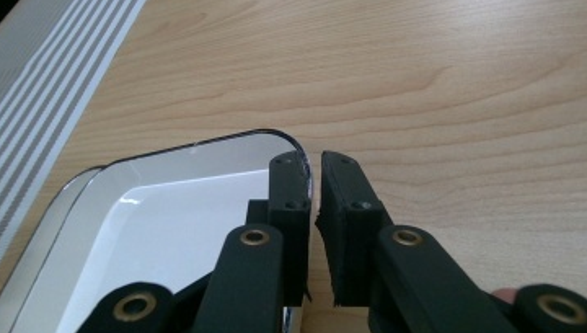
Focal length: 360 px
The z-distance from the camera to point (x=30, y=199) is 254 millimeters.
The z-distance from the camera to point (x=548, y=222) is 131 millimeters.
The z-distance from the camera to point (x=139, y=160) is 193 millimeters.
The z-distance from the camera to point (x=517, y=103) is 157 millimeters.
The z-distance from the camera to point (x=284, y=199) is 79 millimeters.
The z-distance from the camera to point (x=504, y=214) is 137 millimeters.
